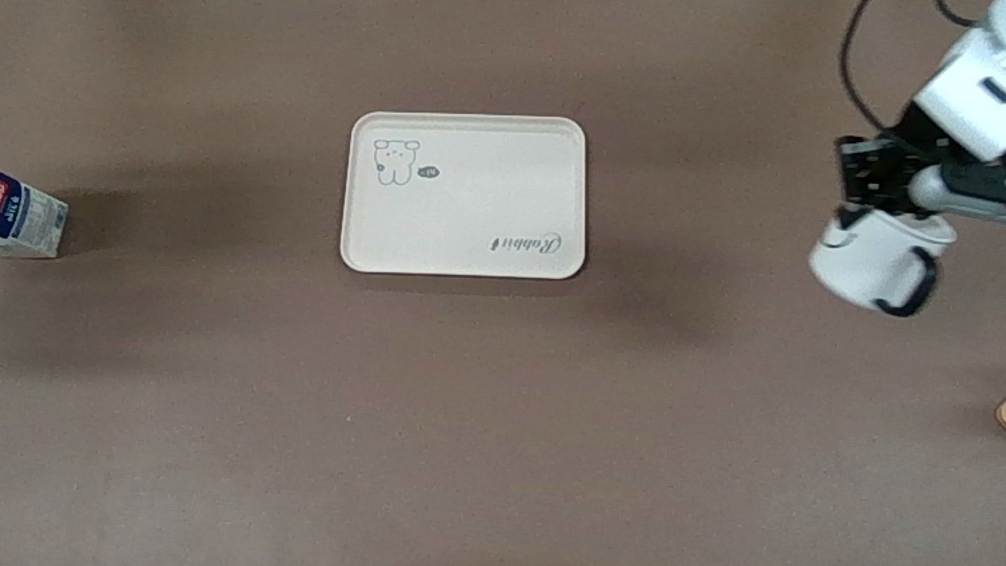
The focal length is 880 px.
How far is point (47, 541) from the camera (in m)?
1.003
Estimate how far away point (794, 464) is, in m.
1.013
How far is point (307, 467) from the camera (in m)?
1.025
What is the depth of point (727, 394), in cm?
104.2
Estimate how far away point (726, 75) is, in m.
1.191
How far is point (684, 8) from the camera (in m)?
1.234
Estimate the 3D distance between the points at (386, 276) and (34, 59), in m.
0.592
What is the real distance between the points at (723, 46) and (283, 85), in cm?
60.3
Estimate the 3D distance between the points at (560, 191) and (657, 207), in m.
0.126
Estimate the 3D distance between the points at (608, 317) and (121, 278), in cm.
61.1
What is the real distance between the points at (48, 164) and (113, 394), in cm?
33.1
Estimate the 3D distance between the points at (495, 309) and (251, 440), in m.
0.328
